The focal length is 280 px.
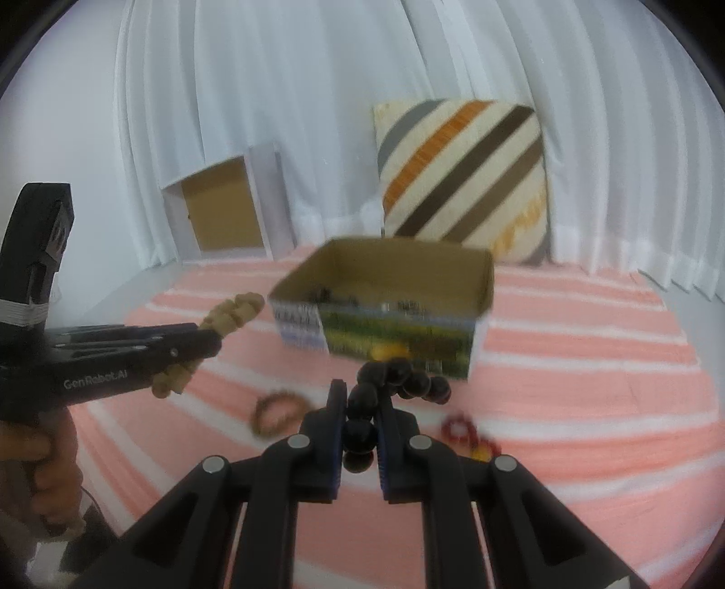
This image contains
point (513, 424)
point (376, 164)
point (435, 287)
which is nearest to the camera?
point (513, 424)

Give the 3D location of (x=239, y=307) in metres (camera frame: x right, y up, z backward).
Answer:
(-0.104, 0.004, -0.229)

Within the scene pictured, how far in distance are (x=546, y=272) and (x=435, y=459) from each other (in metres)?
0.594

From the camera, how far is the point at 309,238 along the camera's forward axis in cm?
76.8

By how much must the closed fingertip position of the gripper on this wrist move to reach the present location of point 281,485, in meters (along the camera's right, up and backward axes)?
(-0.020, -0.007, 0.071)

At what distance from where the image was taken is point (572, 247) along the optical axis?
1.598ft

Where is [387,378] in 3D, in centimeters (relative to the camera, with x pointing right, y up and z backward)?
(1.4, -3.0, -12.3)

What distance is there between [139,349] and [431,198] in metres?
0.555

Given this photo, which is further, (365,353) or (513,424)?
(365,353)

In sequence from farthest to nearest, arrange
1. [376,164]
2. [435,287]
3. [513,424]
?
[376,164], [435,287], [513,424]

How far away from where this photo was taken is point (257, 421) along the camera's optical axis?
28.8cm

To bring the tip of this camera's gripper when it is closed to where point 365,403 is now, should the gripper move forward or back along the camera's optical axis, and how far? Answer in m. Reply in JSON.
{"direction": "back", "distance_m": 0.026}

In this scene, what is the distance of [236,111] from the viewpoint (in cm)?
60.6

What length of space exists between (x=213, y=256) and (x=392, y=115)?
709 mm

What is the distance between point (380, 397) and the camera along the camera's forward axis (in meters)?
0.109

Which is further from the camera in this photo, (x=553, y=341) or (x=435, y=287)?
(x=435, y=287)

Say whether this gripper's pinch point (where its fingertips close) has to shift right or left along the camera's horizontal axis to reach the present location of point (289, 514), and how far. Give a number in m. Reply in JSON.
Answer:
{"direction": "left", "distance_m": 0.017}

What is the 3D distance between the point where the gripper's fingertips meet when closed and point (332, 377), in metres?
0.218

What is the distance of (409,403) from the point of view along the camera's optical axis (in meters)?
0.292

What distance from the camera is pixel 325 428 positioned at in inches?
3.46

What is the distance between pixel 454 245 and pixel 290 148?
0.514 m

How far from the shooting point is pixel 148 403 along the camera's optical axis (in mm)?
316

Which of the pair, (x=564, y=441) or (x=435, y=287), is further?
(x=435, y=287)

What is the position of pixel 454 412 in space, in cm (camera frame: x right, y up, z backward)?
(10.4, -10.7, -27.1)

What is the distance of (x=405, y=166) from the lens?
0.531m

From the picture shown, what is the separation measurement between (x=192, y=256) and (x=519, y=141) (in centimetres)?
107.9

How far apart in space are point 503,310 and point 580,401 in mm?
208
